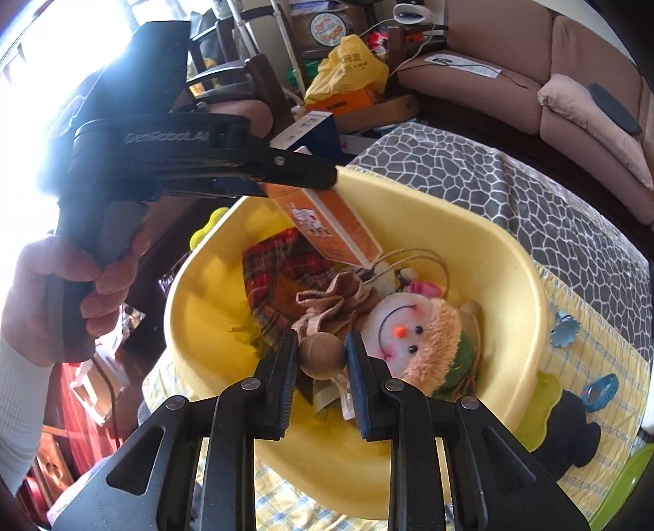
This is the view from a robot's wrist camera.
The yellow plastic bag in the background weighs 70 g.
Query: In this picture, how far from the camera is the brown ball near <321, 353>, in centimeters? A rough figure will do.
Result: Around 12 cm.
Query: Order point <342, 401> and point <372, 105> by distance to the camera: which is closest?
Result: point <342, 401>
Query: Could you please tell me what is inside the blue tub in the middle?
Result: The tub is yellow; it holds a doll and other items.
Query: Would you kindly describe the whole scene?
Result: A cluttered living room is seen from above a pair of black gripper jaws, with a yellow tub holding a doll and other items in front. A hand on the left holds a black gripper that has an orange and white box at its tip. Behind are a patterned cloth, a brownish sofa and a yellow bag.
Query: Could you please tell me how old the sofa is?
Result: The photo can't show its age.
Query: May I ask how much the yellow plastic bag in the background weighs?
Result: The yellow plastic bag weighs 70 g.
